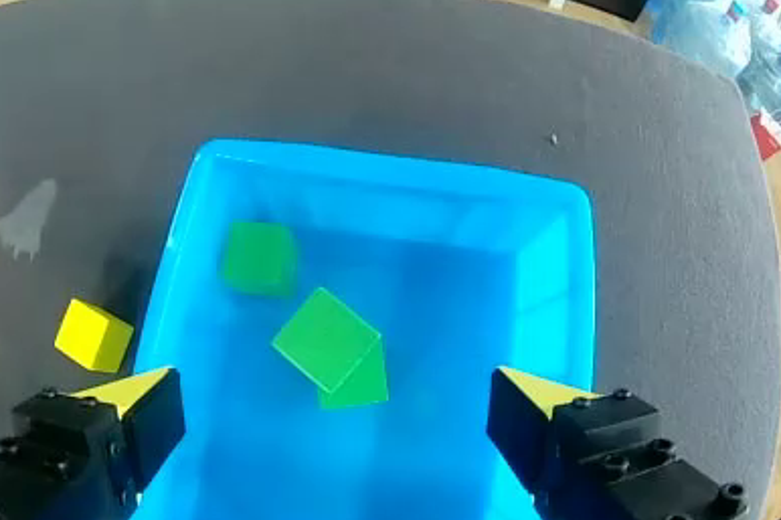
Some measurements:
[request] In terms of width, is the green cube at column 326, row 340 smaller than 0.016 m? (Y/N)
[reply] N
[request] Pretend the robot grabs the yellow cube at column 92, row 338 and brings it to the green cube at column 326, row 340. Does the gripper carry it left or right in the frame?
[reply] right
